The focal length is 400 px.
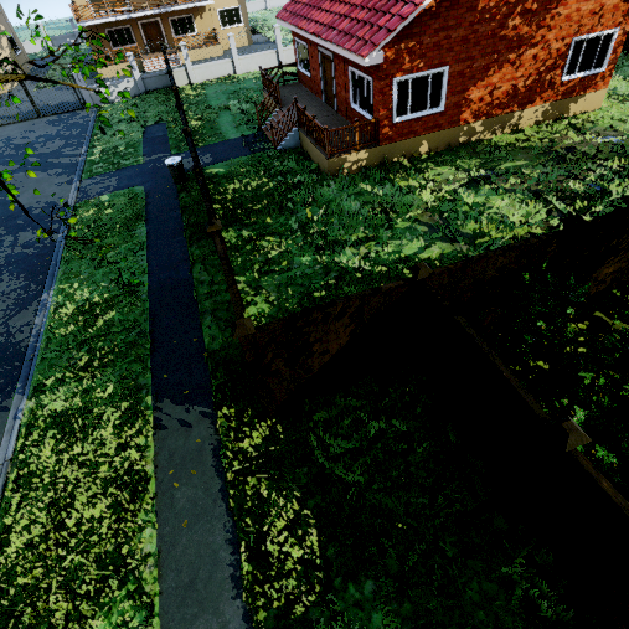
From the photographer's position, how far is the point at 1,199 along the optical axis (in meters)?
16.7

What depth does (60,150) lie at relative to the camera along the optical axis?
2013 centimetres

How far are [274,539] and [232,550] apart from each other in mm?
683

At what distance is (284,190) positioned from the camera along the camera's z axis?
13852 millimetres

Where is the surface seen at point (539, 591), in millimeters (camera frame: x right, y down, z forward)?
(2972, 3641, 5404)

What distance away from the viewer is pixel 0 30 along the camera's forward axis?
32.9m

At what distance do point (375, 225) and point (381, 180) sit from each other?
9.10 ft

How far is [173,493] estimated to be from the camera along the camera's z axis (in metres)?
7.00

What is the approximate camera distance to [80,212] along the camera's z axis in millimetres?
14878

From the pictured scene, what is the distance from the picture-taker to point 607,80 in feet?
49.8

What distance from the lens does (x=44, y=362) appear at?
9.70 m

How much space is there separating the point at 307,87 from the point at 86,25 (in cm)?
2029

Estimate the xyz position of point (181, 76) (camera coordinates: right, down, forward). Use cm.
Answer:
(-882, -1590, 2576)

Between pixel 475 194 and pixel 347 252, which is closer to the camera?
pixel 347 252

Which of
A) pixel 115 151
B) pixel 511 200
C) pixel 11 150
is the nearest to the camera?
pixel 511 200

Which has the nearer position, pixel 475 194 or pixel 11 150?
pixel 475 194

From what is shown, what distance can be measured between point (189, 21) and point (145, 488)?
37.6 metres

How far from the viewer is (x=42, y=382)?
9157 millimetres

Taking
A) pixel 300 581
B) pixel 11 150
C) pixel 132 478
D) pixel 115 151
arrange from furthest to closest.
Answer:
pixel 11 150
pixel 115 151
pixel 132 478
pixel 300 581

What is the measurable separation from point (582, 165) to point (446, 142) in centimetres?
458

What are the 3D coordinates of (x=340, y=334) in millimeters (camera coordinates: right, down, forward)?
(446, 319, 6769)

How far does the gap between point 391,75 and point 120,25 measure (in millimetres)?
29743

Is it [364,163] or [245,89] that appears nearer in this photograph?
[364,163]
